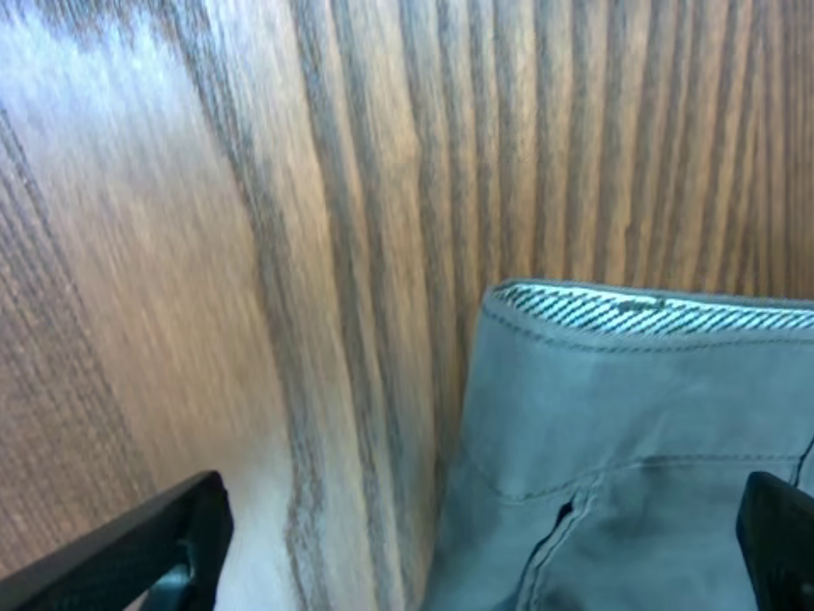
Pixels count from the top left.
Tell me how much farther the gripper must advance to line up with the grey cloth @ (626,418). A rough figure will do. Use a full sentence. Along the gripper's pointing direction, the grey cloth @ (626,418) lies ahead of the fingertips by 3 cm.
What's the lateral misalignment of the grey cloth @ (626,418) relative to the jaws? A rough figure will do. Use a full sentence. The off-center distance of the grey cloth @ (626,418) from the gripper centerline is 3 cm right.
